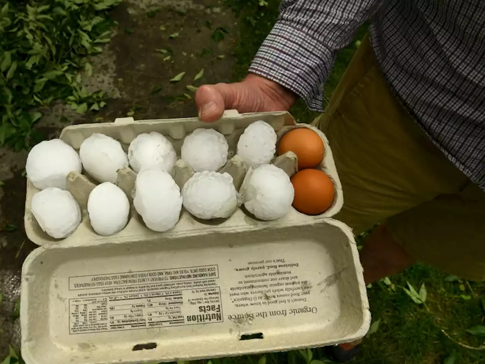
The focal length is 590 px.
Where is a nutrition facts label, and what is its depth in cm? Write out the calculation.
Location: (144, 300)
Endpoints: (69, 307), (219, 293)
Span in the image = sqrt((219 - 69)^2 + (307 - 293)^2) = 151 px
Real span ≈ 13.8 cm
Distance from the camera = focal length * real span / span in the image = 590 * 13.8 / 151 = 53.9 cm
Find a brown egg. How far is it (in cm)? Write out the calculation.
Location: (312, 191)
Endpoints: (306, 169), (318, 214)
Span in the image = sqrt((318 - 306)^2 + (214 - 169)^2) = 47 px
Real span ≈ 4.1 cm
Distance from the camera = focal length * real span / span in the image = 590 * 4.1 / 47 = 51.5 cm
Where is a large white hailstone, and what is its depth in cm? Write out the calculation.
Location: (157, 199)
Endpoints: (148, 170), (166, 230)
Span in the image = sqrt((166 - 148)^2 + (230 - 170)^2) = 63 px
Real span ≈ 5.3 cm
Distance from the camera = focal length * real span / span in the image = 590 * 5.3 / 63 = 49.6 cm
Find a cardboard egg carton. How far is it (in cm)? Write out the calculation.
Location: (189, 274)
Endpoints: (23, 288), (358, 256)
Span in the image = sqrt((358 - 23)^2 + (288 - 256)^2) = 337 px
Real span ≈ 30.7 cm
Distance from the camera = focal length * real span / span in the image = 590 * 30.7 / 337 = 53.7 cm
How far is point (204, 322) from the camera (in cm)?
54.3
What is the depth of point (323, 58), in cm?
54.8
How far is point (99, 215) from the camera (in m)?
0.51
